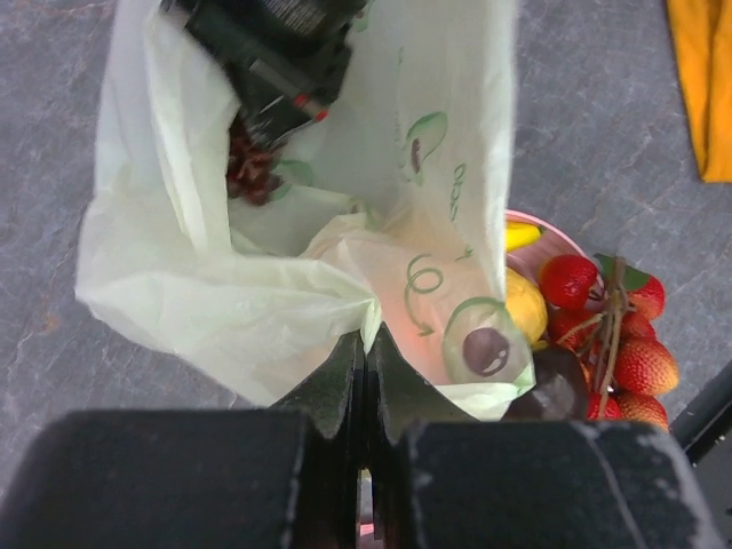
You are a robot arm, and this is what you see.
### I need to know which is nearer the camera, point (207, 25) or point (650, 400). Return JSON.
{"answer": "point (207, 25)"}

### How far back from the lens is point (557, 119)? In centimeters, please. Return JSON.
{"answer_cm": 38.5}

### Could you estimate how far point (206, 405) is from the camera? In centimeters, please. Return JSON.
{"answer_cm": 38.0}

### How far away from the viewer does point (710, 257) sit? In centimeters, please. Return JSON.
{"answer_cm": 37.8}

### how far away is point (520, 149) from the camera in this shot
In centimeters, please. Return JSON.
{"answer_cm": 38.5}

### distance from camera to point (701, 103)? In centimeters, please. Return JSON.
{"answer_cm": 37.7}

